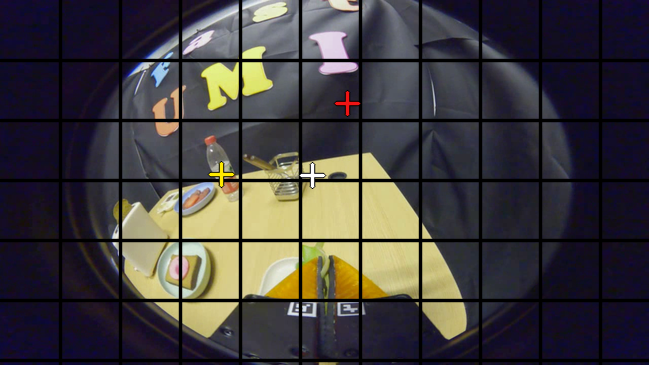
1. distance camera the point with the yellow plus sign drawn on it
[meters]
The distance between the lens and the point with the yellow plus sign drawn on it is 0.405 meters.
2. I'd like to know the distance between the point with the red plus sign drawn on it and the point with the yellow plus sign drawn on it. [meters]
In the real scene, the point with the red plus sign drawn on it and the point with the yellow plus sign drawn on it are separated by 0.584 meters, point to point.
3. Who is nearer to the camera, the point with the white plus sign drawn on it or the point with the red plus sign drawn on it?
Measured from the camera, the closer of the point with the white plus sign drawn on it and the point with the red plus sign drawn on it is the point with the white plus sign drawn on it.
